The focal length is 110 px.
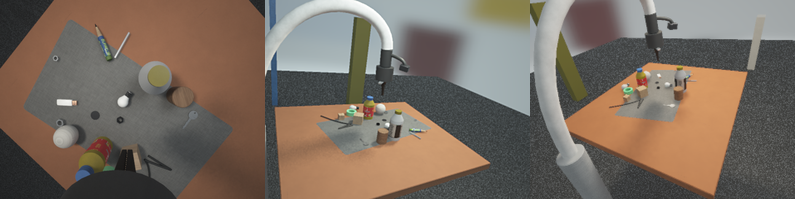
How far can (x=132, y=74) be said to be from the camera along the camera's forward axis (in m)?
0.293

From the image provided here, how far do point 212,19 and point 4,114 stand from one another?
60.2 centimetres

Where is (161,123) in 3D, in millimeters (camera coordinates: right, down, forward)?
(77, 63, 303)

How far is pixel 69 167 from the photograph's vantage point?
1.096 feet

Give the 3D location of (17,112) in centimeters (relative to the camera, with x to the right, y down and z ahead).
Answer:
(-32.4, 3.6, 32.4)

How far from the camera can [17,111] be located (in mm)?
324

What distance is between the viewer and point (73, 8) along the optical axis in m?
0.284

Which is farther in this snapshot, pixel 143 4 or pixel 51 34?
pixel 51 34

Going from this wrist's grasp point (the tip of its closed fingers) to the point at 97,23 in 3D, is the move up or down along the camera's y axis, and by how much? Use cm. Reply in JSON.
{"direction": "up", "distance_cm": 25.2}

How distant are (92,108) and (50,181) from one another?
1.685 m

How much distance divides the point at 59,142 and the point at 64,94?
0.409 feet

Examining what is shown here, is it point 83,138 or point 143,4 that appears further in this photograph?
point 83,138

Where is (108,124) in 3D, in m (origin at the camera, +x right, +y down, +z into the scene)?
(-0.064, 0.067, 0.312)

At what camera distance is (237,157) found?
11.84 inches

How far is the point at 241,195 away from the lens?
0.312m

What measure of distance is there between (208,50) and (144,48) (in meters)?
0.155

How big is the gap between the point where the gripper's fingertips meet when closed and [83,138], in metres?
0.229

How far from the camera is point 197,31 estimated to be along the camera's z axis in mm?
273

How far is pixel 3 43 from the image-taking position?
1.221m

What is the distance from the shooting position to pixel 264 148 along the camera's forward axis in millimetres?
294

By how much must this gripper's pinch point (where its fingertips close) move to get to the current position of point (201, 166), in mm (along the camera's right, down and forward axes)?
(194, 118, 171)

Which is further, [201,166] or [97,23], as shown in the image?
[201,166]

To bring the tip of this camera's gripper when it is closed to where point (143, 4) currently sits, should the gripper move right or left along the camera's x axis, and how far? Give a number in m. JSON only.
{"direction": "right", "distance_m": 0.032}

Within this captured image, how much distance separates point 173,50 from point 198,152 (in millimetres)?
272

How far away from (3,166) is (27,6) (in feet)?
6.041
